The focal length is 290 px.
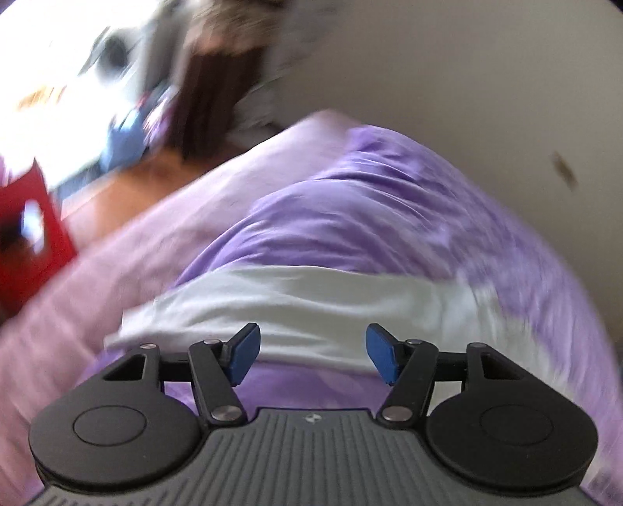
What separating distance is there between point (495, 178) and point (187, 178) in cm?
181.2

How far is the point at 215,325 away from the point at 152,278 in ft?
0.551

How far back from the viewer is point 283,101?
170.5 centimetres

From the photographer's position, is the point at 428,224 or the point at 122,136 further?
the point at 122,136

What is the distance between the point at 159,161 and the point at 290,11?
109.3 cm

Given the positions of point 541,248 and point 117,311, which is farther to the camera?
point 541,248

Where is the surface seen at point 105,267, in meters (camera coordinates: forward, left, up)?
(0.345, 0.301, -0.010)

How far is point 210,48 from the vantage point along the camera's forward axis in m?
0.948

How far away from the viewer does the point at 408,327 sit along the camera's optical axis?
39.1 cm

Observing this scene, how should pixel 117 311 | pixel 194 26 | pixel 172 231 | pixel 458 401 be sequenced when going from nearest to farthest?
pixel 458 401, pixel 117 311, pixel 172 231, pixel 194 26

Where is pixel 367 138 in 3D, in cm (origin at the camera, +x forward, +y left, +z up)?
(76.1, -15.7, 34.6)

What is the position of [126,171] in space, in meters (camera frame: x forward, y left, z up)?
(1.116, 0.874, 0.423)

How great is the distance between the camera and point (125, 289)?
0.336m

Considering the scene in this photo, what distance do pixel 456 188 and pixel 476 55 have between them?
1.105m

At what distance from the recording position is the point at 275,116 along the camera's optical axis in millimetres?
1775

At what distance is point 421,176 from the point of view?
2.395ft

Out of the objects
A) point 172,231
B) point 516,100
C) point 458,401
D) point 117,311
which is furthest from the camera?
point 516,100

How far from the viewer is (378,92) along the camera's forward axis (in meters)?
1.520

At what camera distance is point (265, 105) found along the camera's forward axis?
1588mm

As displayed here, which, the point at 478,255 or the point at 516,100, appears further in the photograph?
the point at 516,100

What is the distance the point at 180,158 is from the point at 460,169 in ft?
5.408

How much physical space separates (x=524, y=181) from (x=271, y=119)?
174.4 centimetres

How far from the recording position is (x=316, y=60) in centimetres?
149.7
